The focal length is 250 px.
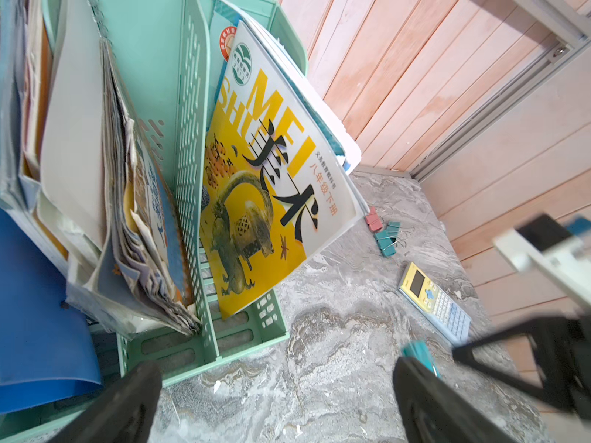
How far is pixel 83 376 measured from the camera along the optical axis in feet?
0.477

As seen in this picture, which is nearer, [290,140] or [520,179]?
[290,140]

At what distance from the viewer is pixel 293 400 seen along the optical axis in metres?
0.327

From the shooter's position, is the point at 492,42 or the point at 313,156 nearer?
the point at 313,156

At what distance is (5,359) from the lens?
0.282 ft

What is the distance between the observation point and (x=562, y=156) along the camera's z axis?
0.539 m

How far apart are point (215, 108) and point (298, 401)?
357 millimetres

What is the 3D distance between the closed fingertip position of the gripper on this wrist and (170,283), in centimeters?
9.6

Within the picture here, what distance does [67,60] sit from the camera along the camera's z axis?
121 millimetres

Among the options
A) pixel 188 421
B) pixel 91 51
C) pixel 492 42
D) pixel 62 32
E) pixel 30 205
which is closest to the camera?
pixel 30 205

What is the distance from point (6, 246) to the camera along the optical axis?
10.6 cm

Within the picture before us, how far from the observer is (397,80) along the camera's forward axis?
516 mm

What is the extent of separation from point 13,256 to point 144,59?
0.196m

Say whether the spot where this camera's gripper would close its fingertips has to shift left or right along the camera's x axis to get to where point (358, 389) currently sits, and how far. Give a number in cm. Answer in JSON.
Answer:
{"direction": "right", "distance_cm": 10.1}

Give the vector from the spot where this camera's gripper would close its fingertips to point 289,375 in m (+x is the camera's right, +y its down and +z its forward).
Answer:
(-0.003, 0.147, 0.246)

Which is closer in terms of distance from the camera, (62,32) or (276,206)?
(62,32)

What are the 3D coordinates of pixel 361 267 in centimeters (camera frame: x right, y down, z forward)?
(12.7, 8.5, 49.5)

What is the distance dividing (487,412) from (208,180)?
60.0cm

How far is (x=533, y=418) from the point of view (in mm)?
502

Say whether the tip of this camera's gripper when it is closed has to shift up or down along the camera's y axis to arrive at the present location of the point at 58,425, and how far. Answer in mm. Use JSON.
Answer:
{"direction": "down", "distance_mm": 90}

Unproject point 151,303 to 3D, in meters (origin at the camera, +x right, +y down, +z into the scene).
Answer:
(-0.089, 0.047, 0.146)

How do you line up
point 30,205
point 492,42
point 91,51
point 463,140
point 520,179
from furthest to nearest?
point 463,140 → point 520,179 → point 492,42 → point 91,51 → point 30,205

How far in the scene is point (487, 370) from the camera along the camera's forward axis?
231 mm

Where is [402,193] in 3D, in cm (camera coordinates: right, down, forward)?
(28.1, -6.9, 68.4)

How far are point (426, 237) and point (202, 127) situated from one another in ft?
1.964

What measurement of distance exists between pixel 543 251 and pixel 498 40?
1.551ft

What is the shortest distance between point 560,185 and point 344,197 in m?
0.618
